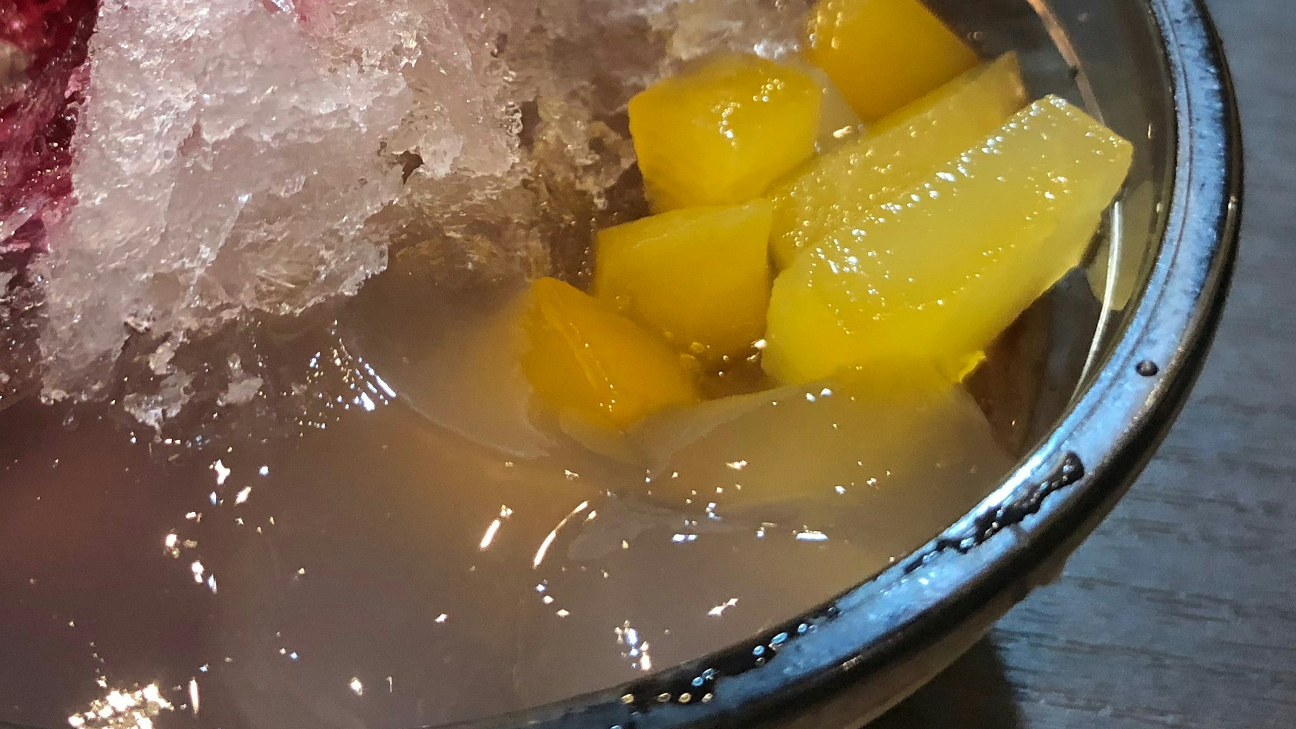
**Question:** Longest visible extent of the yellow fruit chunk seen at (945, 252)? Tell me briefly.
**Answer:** Approximately 30 mm.

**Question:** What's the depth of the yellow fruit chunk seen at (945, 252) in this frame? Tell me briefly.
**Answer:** Roughly 153 mm from the viewpoint.

